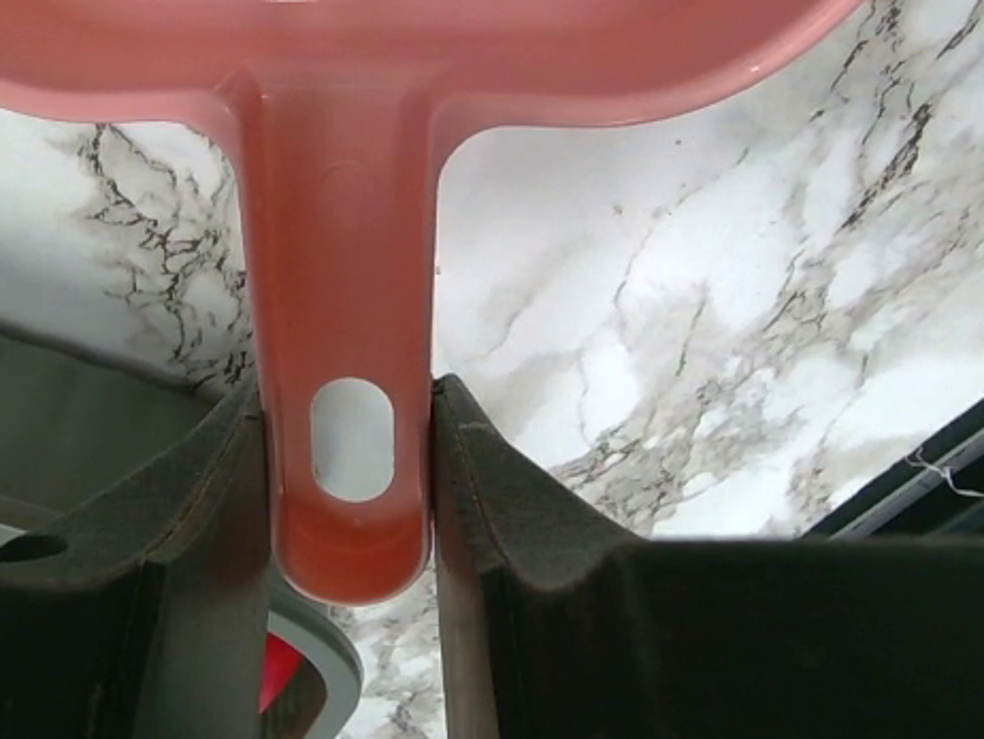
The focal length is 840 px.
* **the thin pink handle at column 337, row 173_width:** 2.4 cm
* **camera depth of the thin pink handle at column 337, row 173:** 11.2 cm
